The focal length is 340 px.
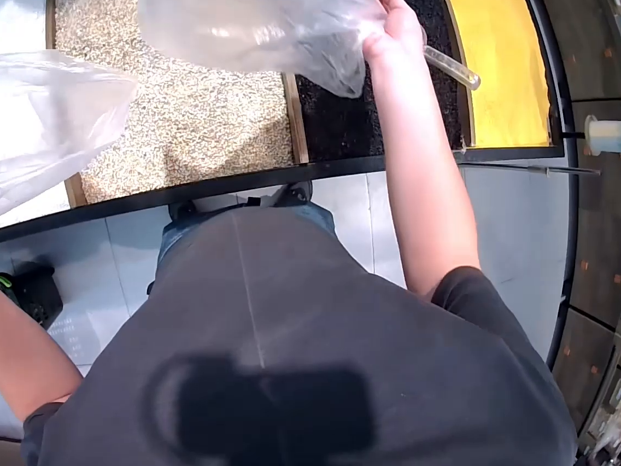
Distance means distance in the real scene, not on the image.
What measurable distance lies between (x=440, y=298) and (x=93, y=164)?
0.580 metres

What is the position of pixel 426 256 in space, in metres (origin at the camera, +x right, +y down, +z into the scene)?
(0.123, 0.023, 0.337)

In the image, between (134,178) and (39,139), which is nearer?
(39,139)

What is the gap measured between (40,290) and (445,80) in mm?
1723

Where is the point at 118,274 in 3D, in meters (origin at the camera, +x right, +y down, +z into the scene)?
(-0.883, 0.192, 1.366)

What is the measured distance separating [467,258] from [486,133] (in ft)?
1.601

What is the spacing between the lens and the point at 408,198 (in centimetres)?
34.8

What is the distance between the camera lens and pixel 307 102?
557 millimetres

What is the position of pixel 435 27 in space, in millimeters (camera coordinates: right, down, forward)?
(277, -416, 561)

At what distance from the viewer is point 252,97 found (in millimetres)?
549

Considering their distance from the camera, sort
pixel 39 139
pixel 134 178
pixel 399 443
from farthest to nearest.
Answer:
1. pixel 134 178
2. pixel 39 139
3. pixel 399 443

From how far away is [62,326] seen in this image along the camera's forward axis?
4.400 feet

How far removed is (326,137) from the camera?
1.909 ft

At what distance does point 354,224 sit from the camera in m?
1.572

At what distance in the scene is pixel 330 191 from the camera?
5.324ft

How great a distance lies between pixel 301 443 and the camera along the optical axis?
162 mm

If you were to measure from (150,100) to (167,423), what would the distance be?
485 mm

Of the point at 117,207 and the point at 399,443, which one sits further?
the point at 117,207

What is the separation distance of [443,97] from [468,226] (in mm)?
406

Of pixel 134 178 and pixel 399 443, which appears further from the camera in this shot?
pixel 134 178

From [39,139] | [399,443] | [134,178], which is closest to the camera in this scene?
[399,443]

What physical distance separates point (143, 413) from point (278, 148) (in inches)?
19.82

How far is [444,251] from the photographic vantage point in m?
0.329
